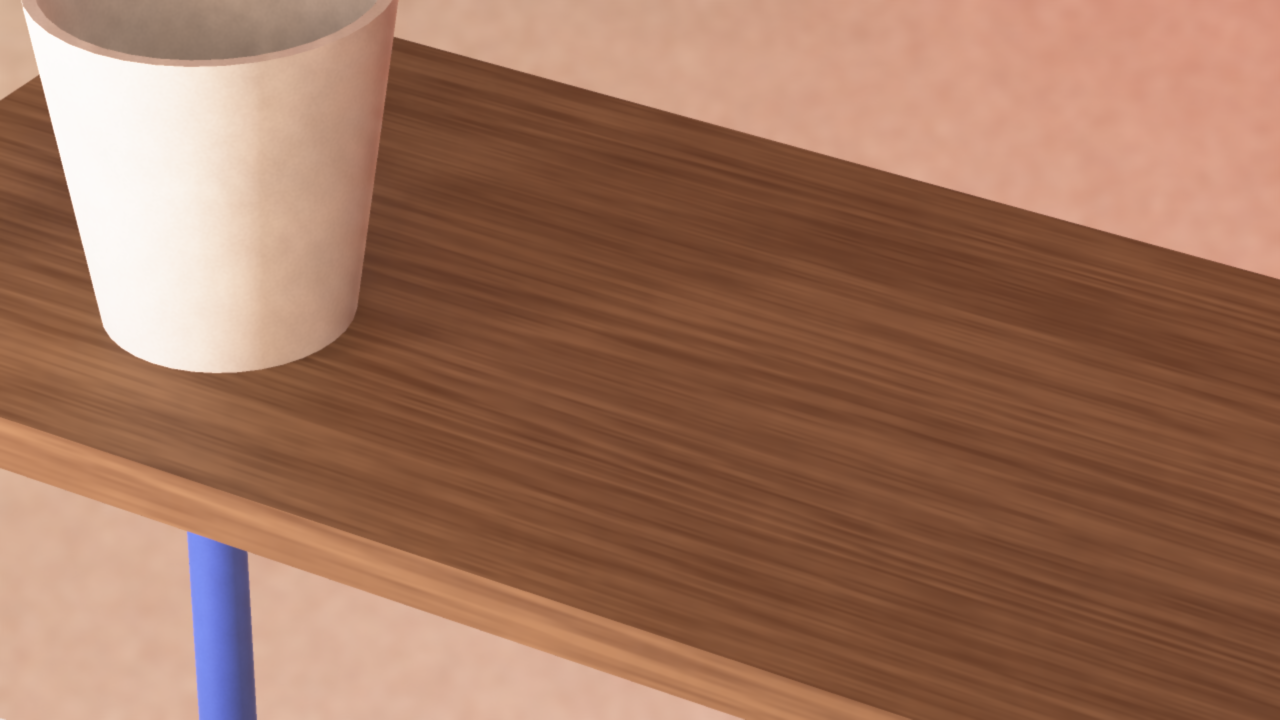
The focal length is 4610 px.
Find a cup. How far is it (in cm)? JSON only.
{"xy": [219, 166], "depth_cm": 96.1}
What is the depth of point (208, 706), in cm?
126.8
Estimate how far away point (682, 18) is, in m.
3.183
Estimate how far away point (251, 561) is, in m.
2.604
